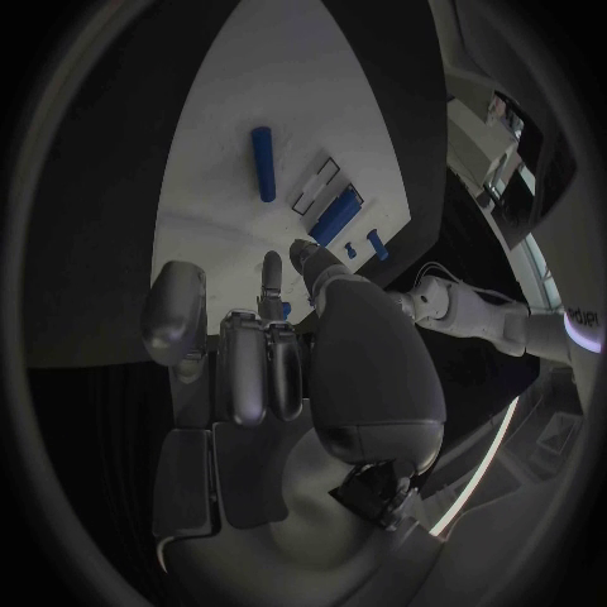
how far away is the cylinder at x=263, y=163 from the camera in this shot
Answer in inches. Answer in JSON.
=> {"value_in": 4.5}
How far off is the surface at x=257, y=253 from whoever took this picture? Answer in inches. Answer in JSON.
=> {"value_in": 7.6}
Give an estimate of the distance between the surface at x=253, y=238 and the cylinder at x=263, y=163. Answer in inches. Answer in JSON.
=> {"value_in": 3.2}
